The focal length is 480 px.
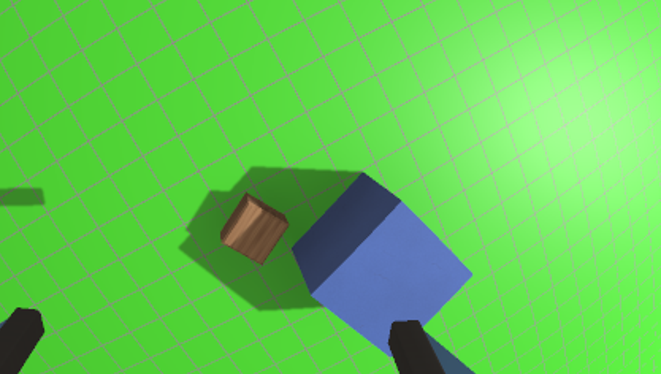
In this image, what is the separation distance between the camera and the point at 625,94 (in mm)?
242

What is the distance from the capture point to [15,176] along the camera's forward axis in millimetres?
177

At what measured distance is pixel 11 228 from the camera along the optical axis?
182 mm

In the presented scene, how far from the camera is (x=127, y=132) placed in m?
0.185

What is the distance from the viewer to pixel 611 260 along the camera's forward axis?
10.59 inches

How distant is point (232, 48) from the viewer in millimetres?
187

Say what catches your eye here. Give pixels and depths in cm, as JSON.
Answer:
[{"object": "block", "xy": [254, 228], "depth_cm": 19.2}, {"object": "cube", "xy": [376, 262], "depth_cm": 17.3}]

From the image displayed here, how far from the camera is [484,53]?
21.4cm

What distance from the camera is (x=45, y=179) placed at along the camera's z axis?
181 mm
